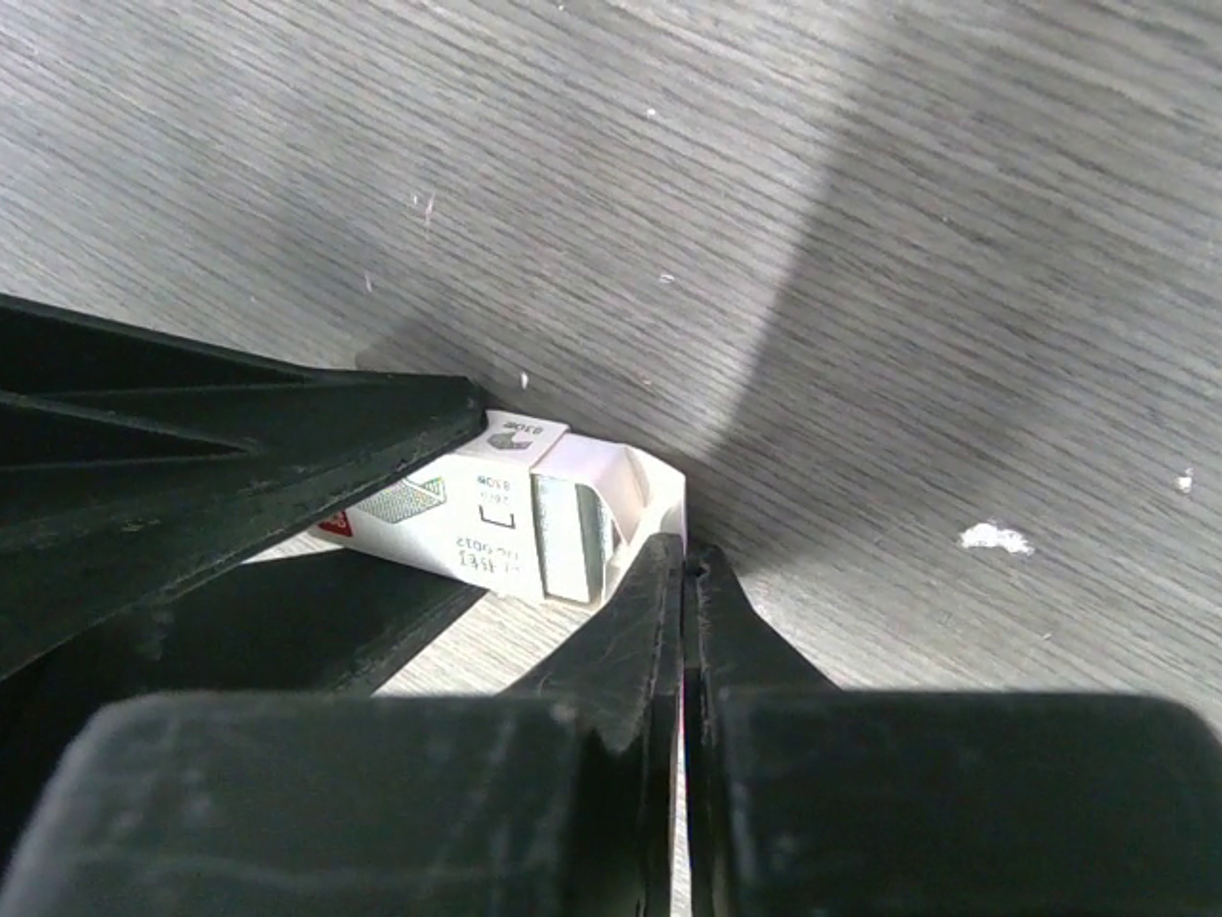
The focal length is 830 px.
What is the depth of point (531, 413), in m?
0.150
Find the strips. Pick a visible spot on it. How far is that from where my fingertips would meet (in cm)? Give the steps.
Where the fingertips would meet: at (684, 555), depth ≈ 14.9 cm
Strips: at (571, 537), depth ≈ 14.3 cm
Ahead = object depth − fingertip depth = 14.3 − 14.9 = -0.6 cm
Right of the fingertips ≈ -1.9 cm
Down from the fingertips ≈ -0.4 cm
Straight-line distance = √(ahead² + right² + down²) = √((-0.6)² + (-1.9)² + (-0.4)²) = 2.0 cm
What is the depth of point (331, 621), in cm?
14.9
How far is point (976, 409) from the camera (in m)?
0.116
